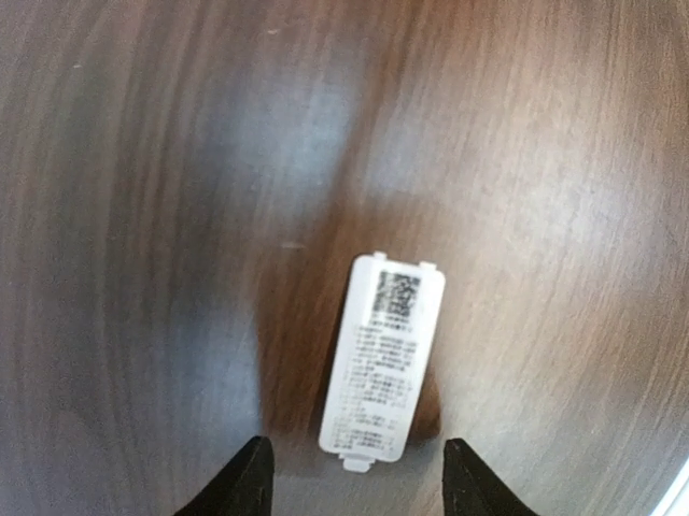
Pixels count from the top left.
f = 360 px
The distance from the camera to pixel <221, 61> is 9 cm.
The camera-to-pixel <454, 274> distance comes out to 9 cm.
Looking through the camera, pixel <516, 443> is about 10 cm away.
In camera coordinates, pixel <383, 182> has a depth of 9 cm.
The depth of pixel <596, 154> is 9 cm.
